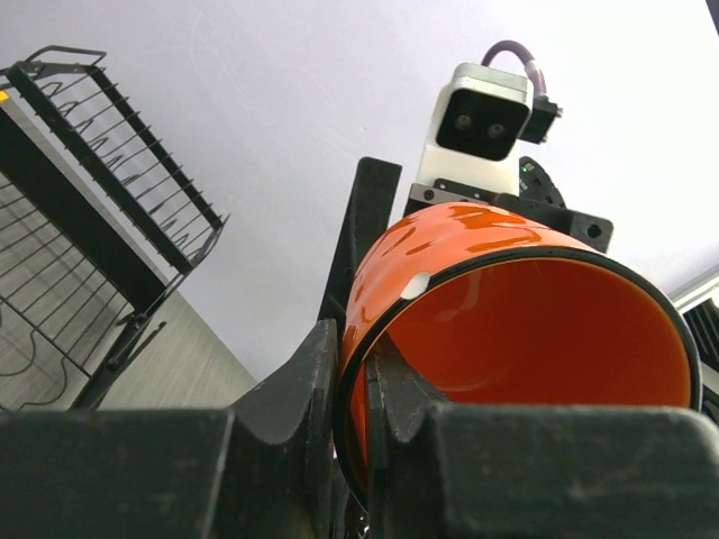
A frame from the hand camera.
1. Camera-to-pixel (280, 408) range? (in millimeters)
79 millimeters
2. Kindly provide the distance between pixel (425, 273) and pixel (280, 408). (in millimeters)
48 millimeters
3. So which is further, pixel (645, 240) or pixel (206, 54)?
Pixel (645, 240)
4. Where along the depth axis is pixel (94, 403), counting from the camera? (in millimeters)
403 millimeters
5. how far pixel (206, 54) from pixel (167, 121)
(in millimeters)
115 millimeters
